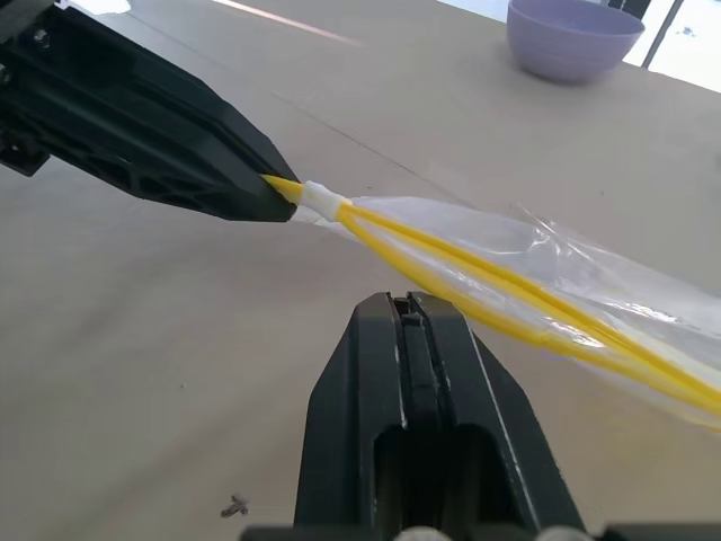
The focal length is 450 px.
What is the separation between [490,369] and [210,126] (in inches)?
3.76

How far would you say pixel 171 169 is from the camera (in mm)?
115

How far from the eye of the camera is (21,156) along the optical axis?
124 mm

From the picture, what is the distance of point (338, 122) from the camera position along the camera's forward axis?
338 millimetres

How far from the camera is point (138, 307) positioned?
0.193 meters

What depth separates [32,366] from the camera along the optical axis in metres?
0.169

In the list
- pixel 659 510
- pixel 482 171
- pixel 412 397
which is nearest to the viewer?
pixel 412 397

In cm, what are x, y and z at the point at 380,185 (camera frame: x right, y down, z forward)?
(1.6, -5.6, 28.1)

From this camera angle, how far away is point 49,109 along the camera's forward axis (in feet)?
0.359

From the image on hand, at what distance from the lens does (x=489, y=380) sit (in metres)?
0.066

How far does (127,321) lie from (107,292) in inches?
0.85

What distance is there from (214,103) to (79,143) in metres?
0.036

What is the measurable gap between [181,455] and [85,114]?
0.110 meters

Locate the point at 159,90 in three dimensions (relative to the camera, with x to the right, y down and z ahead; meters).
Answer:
(-0.051, -0.048, 0.114)

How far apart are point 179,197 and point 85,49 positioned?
43 mm

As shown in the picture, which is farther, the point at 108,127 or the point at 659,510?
the point at 659,510

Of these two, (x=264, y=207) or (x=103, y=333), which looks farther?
(x=103, y=333)

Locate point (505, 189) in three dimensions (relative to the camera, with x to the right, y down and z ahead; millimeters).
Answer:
(98, -55, 289)

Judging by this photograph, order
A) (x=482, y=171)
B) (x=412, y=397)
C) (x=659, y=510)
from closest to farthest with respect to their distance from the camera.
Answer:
(x=412, y=397), (x=659, y=510), (x=482, y=171)

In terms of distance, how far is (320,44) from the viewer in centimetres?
45.9

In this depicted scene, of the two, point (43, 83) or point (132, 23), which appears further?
point (132, 23)

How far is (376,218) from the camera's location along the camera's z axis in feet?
0.432

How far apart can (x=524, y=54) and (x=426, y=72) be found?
10.8cm
